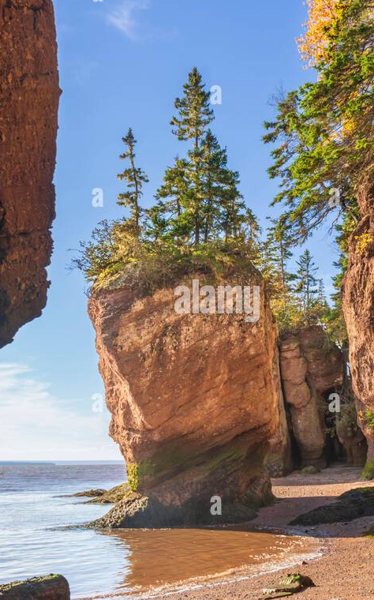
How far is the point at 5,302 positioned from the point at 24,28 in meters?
2.98

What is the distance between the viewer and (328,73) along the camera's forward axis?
15.8 m

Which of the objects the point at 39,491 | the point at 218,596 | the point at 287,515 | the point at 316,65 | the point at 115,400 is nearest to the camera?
the point at 218,596

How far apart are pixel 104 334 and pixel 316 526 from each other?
12613 millimetres

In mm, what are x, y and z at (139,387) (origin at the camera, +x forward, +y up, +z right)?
(29232, -3968, -2141)

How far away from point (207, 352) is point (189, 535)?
330 inches

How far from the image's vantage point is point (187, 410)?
29.3 m

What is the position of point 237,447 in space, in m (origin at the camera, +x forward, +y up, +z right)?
(30.48, -7.04, 2.40)

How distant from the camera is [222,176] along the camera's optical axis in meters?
35.0

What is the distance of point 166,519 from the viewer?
28.5 metres

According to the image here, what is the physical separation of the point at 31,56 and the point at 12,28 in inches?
15.3

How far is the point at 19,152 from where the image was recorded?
725 centimetres

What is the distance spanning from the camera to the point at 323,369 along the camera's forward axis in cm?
5283

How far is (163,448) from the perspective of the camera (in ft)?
98.3

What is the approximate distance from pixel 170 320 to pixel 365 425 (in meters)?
10.3

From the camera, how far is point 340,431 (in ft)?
163

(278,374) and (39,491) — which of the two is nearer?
(278,374)

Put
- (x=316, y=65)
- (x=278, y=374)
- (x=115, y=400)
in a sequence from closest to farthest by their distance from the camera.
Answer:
(x=316, y=65) < (x=115, y=400) < (x=278, y=374)

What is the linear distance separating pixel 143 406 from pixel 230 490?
18.6 ft

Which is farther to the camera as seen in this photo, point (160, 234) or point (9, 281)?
point (160, 234)

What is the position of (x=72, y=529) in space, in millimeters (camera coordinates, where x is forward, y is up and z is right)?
(28483, -10198, -5052)

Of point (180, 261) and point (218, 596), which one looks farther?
point (180, 261)

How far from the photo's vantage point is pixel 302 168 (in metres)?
16.7
